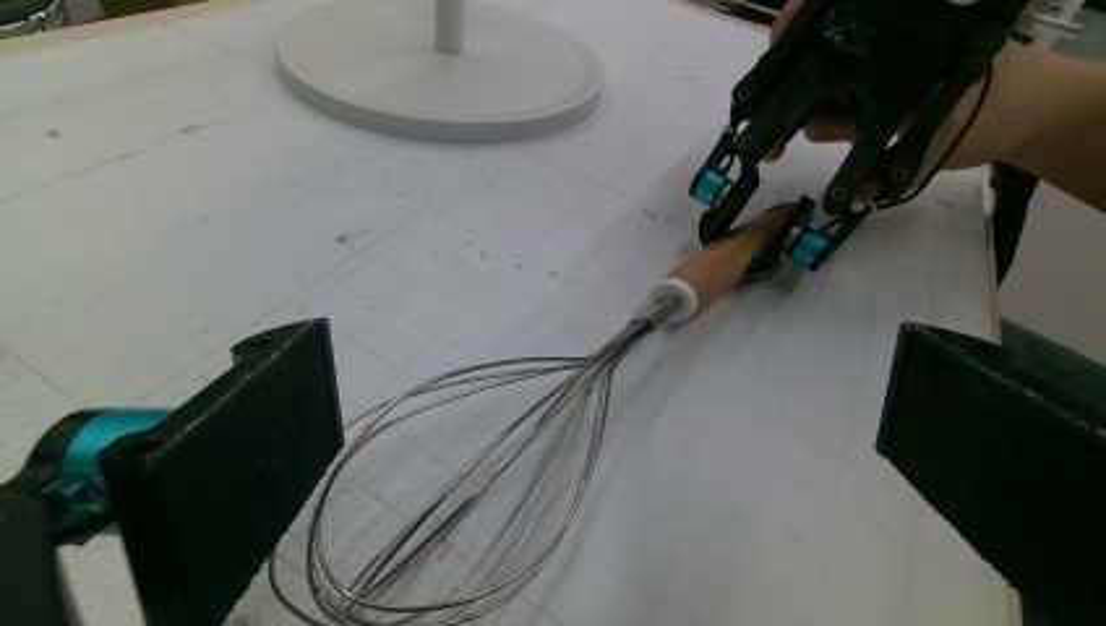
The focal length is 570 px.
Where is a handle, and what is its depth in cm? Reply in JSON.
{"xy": [700, 280], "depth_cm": 21.4}
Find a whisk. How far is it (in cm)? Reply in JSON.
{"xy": [457, 546], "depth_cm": 15.2}
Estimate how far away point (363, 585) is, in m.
0.141
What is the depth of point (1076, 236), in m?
1.449
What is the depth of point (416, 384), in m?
0.189
